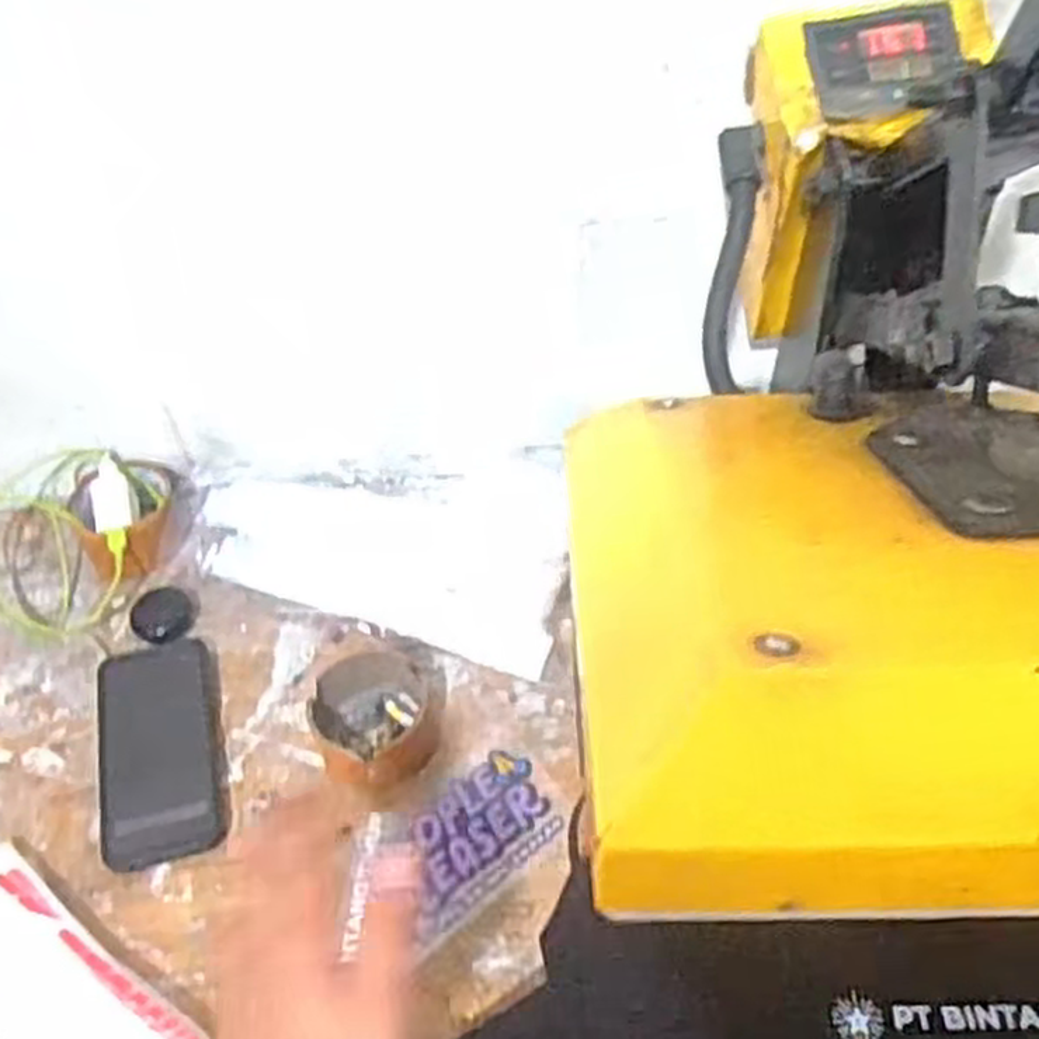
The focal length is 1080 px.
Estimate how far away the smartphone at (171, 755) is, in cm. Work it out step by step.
Edges: (150, 646), (163, 864)
Real span parallel to the image plane ~ 15.4 cm
Span in the image = sqrt((163 - 150)**2 + (864 - 646)**2) = 218 px
Depth = focal length * real span / span in the image = 1080 * 15.4 / 218 = 76.3 cm
